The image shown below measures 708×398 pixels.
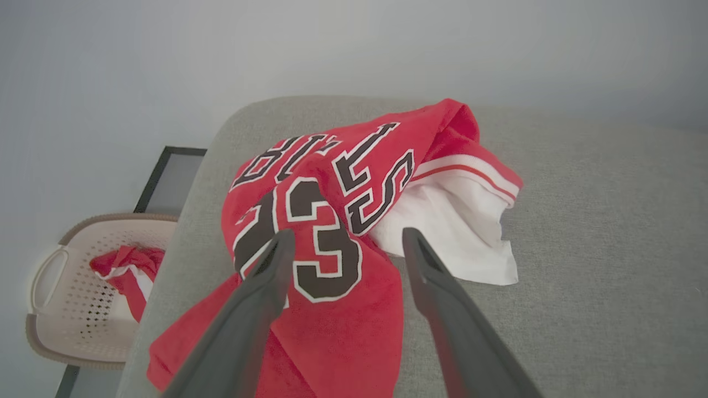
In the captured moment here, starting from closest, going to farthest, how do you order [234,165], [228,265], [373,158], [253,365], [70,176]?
[253,365]
[373,158]
[228,265]
[234,165]
[70,176]

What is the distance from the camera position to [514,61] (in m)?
0.40

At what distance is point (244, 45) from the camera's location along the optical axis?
439mm

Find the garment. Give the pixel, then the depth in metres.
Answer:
[342, 337], 0.176 metres

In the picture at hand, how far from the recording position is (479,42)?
0.39m

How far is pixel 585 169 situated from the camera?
0.29 metres

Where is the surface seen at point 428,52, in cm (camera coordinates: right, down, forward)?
(11.5, -24.2, 40.9)

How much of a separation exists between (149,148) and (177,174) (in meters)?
0.09

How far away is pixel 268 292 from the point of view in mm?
80

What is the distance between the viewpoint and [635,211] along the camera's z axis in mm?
259

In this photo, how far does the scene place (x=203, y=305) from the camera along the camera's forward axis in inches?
7.93

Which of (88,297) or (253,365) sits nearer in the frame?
(253,365)

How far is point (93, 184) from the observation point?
549 mm

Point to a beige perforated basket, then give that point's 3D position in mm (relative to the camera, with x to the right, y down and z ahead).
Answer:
(60, 320), at (-542, 204, 470)

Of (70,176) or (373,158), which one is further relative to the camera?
(70,176)

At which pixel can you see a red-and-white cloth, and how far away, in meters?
(126, 268), 0.539 meters

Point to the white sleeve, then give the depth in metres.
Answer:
(459, 232), 0.218 metres

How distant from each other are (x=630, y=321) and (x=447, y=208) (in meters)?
0.18

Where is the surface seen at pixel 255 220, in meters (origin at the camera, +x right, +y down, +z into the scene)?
(-0.061, 0.006, 0.168)

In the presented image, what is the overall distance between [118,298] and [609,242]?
2.643 ft

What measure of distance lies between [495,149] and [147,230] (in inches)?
24.72
